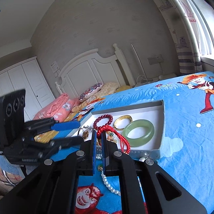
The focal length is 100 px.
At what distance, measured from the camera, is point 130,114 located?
13.17 inches

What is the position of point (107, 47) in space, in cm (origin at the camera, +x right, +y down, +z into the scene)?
(1.5, -78.9, 117.3)

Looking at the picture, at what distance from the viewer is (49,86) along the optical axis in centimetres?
221.6

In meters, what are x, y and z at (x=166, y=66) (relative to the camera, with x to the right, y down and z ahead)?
(0.695, -0.466, 0.973)

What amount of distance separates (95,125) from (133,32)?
115.8cm

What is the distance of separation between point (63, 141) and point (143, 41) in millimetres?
1241

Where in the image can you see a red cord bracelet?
[107, 128]

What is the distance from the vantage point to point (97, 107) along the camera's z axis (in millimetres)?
558

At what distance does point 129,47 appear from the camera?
105.5cm

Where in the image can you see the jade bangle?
[138, 132]

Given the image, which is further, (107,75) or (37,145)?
(107,75)

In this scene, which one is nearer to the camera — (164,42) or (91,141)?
(91,141)

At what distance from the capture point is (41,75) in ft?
6.797

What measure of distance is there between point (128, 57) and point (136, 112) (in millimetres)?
1037

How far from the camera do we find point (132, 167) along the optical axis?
62mm

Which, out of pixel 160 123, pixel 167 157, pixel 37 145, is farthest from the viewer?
pixel 160 123

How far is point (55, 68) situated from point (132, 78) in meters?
1.574

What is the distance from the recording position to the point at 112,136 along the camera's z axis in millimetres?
257

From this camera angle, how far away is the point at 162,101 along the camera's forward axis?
25.7cm

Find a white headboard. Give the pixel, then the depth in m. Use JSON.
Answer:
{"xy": [91, 69], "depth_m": 1.418}
